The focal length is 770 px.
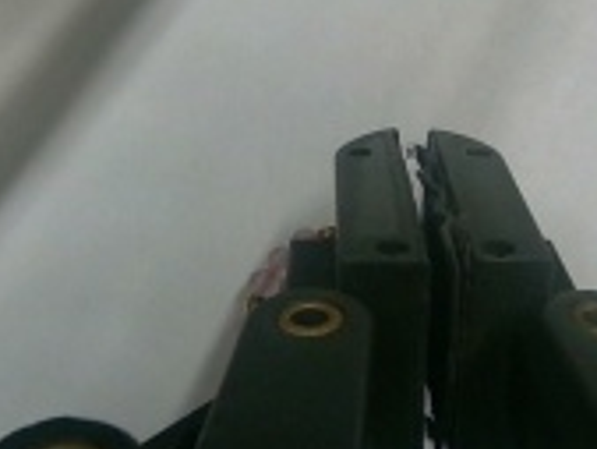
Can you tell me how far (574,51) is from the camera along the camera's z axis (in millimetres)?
134

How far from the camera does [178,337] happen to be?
11.7cm

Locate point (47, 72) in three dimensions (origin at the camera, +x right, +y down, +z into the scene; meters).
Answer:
(-0.045, -0.028, 0.140)

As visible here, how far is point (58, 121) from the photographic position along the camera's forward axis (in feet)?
0.444

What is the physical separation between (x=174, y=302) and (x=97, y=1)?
2.53 inches

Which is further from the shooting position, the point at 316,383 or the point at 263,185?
the point at 263,185

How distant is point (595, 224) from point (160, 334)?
0.228 ft

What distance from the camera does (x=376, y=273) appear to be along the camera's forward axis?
76 millimetres

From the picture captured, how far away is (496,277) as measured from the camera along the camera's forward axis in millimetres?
73

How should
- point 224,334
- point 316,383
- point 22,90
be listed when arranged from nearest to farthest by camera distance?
point 316,383
point 224,334
point 22,90

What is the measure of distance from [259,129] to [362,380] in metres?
0.076

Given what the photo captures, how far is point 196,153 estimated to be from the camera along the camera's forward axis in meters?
0.130

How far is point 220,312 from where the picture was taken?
118 millimetres

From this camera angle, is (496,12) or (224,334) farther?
(496,12)

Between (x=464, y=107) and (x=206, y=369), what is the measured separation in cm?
6.1

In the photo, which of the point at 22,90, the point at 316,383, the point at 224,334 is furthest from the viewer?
the point at 22,90

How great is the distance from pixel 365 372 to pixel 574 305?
22 millimetres

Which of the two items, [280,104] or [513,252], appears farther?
[280,104]

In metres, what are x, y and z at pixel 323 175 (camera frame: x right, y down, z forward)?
(0.004, -0.008, 0.127)

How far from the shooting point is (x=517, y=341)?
74 mm

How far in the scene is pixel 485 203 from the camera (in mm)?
85

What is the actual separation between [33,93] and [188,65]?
0.028m

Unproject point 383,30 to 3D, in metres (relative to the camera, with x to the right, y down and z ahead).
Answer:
(0.016, -0.036, 0.139)
